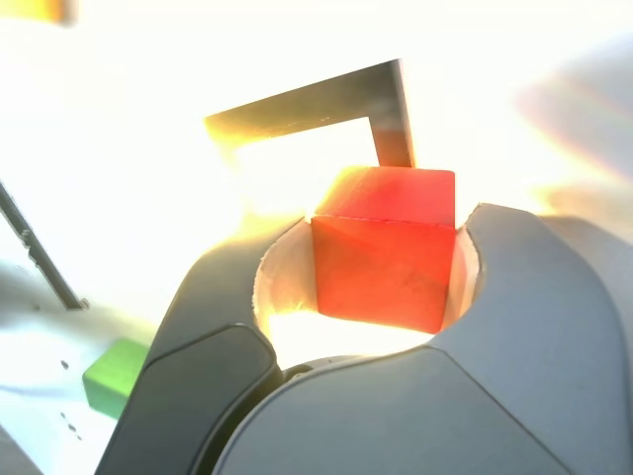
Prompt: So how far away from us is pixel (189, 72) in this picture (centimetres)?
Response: 17.5

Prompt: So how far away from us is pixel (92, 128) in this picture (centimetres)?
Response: 20.9

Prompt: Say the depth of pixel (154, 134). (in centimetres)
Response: 19.7

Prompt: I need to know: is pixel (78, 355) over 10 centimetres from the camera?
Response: yes

